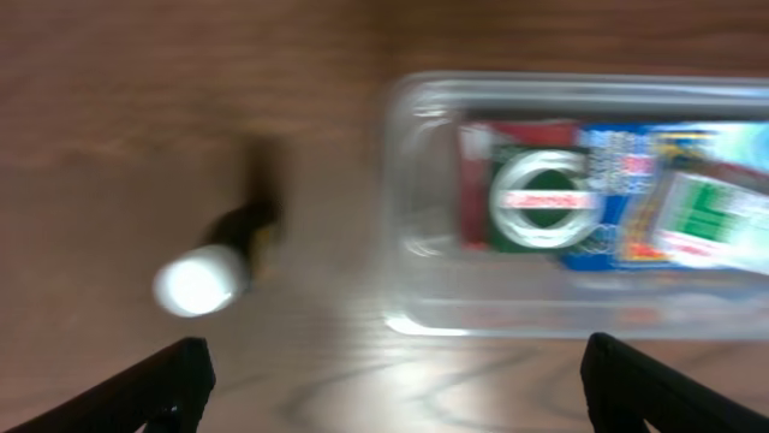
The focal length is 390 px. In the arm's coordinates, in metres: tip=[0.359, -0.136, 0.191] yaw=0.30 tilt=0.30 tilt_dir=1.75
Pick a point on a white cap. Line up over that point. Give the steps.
White cap: pixel (201, 282)
Going straight down, the gripper lands at: (375, 221)
Gap right in the image ≈ -0.084 m
Gap up in the image ≈ -0.012 m
Image right, in the arm's axes = (cos(yaw), sin(yaw)) = (cos(0.30), sin(0.30)) = (0.955, 0.296)
Image up, in the arm's axes = (-sin(yaw), cos(yaw)) = (-0.296, 0.955)
Move = gap right × image right + gap up × image up = -0.084 × (0.955, 0.296) + (-0.012) × (-0.296, 0.955) = (-0.077, -0.036) m
New position = tip + move = (0.359, -0.136) + (-0.077, -0.036) = (0.282, -0.172) m
Distance to move = √((-0.077)² + (-0.036)²) = 0.085 m
Already lined up (within 0.02 m)? 0.085 ≥ 0.02, so no
